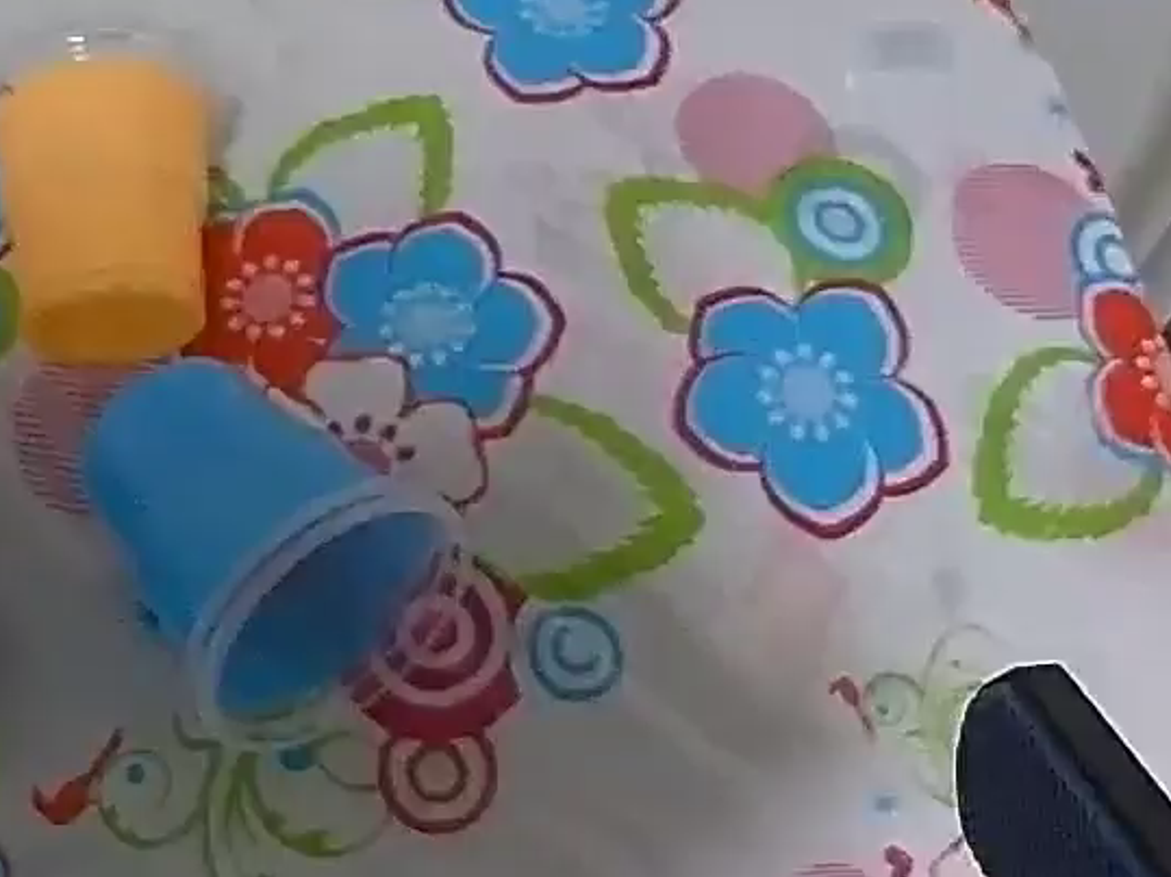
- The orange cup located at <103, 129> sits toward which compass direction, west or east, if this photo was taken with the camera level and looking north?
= west
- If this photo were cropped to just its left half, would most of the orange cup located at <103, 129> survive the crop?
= yes
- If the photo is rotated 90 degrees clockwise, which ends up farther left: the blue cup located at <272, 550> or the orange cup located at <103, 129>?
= the blue cup
